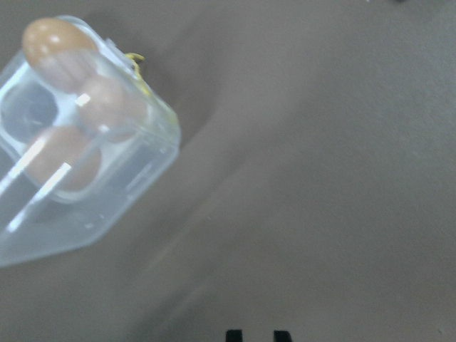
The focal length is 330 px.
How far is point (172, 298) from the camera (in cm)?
24.6
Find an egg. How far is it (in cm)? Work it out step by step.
Location: (58, 49)
Edge pixels: (38, 73), (78, 29)
Size in pixels = √((78 − 38)² + (73 − 29)²) = 59 px
Physical size ≈ 3.8 cm
Depth = focal length × physical size / size in pixels = 330 × 3.8 / 59 = 21.3 cm
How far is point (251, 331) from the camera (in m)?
0.238
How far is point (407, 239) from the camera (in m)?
0.225
